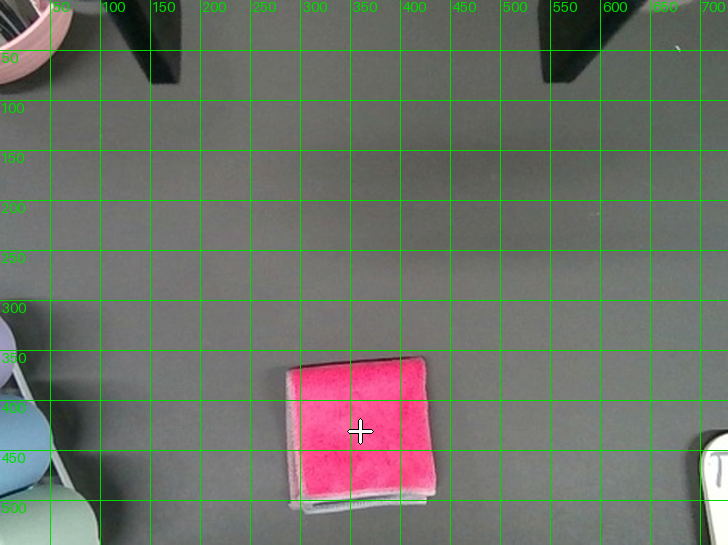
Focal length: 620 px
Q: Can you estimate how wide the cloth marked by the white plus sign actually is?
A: 122 mm.
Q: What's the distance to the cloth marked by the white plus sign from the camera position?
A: 518 mm.
